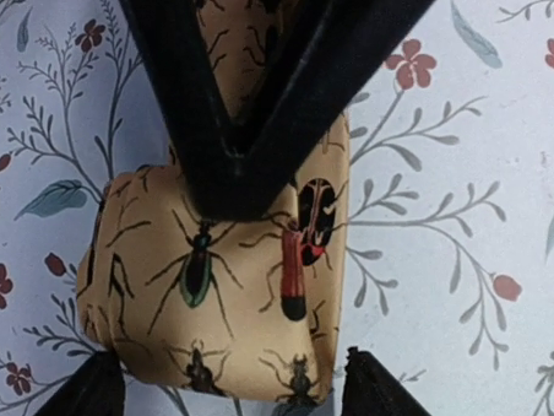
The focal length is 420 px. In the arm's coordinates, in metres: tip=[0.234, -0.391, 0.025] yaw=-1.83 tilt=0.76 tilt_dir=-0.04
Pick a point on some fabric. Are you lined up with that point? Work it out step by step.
Fabric: pixel (501, 338)
Where the gripper would land, going straight down: (231, 372)
Gap right in the image ≈ 0.077 m
Gap up in the image ≈ 0.001 m
Image right, in the arm's axes = (cos(yaw), sin(yaw)) = (cos(-1.83), sin(-1.83)) = (-0.256, -0.967)
Image up, in the arm's axes = (-sin(yaw), cos(yaw)) = (0.967, -0.256)
Move = gap right × image right + gap up × image up = 0.077 × (-0.256, -0.967) + 0.001 × (0.967, -0.256) = (-0.019, -0.075) m
New position = tip + move = (0.234, -0.391) + (-0.019, -0.075) = (0.215, -0.466) m
Length of the move = √((-0.019)² + (-0.075)²) = 0.077 m
Lined up (within 0.02 m)? 0.077 ≥ 0.02, so no
